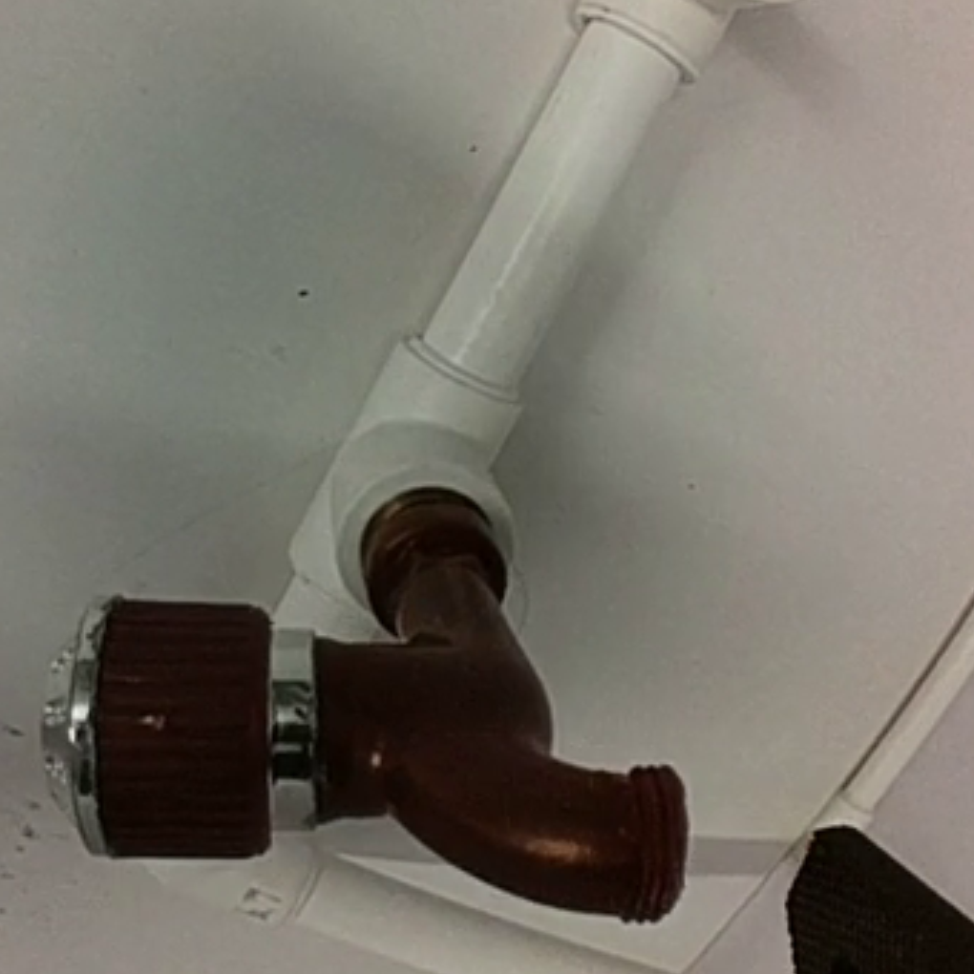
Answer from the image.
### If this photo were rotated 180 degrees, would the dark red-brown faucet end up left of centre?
no

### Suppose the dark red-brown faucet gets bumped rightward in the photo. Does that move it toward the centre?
yes

